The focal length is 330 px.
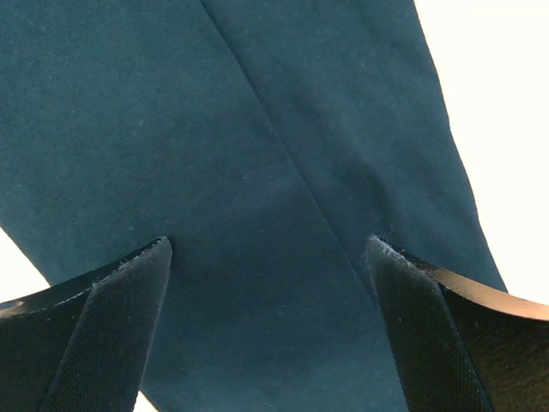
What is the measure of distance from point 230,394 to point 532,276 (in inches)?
7.63

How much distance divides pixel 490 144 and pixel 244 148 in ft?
0.442

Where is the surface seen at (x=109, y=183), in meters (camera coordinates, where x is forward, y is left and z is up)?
(0.140, 0.069, 0.009)

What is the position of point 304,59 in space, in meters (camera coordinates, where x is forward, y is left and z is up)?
(0.149, -0.015, 0.065)

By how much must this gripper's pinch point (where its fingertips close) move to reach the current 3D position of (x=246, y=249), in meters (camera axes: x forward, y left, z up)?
(0.009, 0.010, -0.001)

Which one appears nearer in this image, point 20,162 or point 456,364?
point 456,364

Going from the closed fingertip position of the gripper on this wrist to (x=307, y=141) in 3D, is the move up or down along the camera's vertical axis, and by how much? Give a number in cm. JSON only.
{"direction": "up", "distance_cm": 5.0}

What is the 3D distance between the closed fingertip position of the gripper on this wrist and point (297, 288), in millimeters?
32

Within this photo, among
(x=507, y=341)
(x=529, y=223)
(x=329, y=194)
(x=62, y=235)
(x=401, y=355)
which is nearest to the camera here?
(x=507, y=341)

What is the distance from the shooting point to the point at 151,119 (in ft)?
0.458

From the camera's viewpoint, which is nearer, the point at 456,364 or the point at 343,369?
the point at 456,364

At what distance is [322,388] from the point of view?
0.181m

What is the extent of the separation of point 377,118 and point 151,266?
12.4cm

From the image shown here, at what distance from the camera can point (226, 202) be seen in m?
0.153

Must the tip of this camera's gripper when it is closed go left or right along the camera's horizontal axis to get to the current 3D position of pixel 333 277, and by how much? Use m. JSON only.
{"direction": "right", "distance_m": 0.033}

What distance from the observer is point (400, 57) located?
15.9 centimetres

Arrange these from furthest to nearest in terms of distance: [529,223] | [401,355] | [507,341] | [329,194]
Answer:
[529,223] → [329,194] → [401,355] → [507,341]

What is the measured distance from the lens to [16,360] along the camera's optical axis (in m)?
0.062

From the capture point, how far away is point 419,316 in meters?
0.101

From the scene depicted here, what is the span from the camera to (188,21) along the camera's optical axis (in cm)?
13.5

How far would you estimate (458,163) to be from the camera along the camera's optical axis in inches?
6.95

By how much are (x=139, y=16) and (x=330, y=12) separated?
8.2 centimetres

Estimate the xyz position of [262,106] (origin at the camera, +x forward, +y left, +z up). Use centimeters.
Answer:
(14.9, 0.4, 4.4)

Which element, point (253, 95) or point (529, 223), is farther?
point (529, 223)

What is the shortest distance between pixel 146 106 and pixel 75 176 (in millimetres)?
41

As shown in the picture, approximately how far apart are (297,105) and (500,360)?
121 millimetres

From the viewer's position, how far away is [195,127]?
14.4cm
